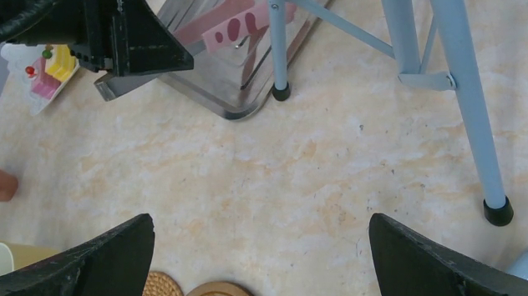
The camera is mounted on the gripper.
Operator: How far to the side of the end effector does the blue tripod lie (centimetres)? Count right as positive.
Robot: 11.6
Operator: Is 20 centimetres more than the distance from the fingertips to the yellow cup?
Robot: no
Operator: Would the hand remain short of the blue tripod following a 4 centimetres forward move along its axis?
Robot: yes
